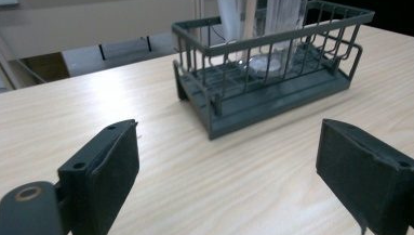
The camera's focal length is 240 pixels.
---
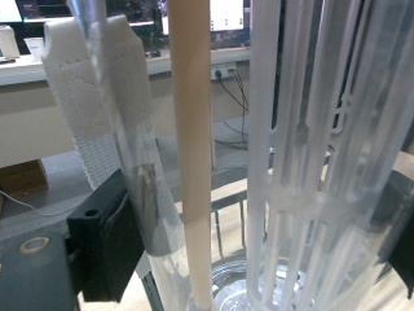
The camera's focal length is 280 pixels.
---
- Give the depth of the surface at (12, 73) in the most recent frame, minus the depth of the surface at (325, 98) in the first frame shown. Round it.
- 90 cm
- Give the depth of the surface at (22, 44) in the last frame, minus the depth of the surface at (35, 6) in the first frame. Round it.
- 44 cm
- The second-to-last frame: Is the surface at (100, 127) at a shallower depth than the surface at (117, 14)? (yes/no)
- yes
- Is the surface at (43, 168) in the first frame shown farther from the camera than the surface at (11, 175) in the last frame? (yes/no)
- no
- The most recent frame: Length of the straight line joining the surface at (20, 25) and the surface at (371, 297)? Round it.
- 220 cm
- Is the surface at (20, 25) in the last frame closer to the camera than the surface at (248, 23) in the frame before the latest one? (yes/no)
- no
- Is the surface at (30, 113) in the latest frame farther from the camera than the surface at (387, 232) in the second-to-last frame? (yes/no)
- yes
